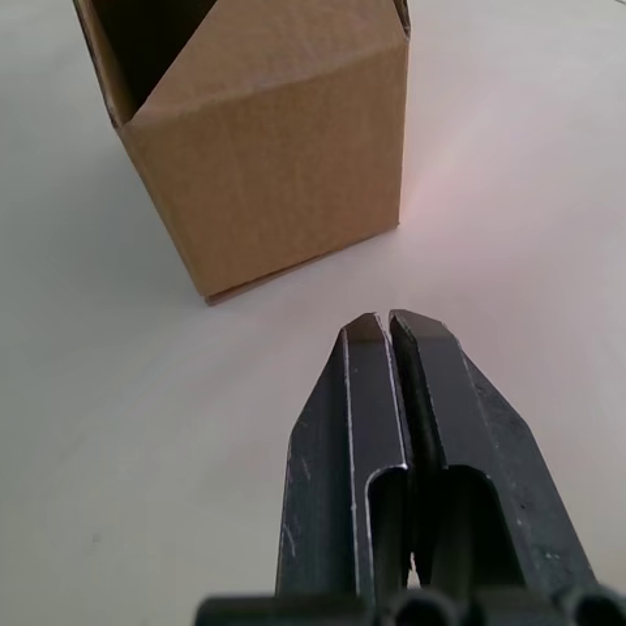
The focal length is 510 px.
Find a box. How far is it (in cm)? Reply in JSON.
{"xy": [257, 110], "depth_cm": 11.7}
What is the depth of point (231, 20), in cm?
11.2
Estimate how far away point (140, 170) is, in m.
0.118
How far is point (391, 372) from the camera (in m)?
0.072
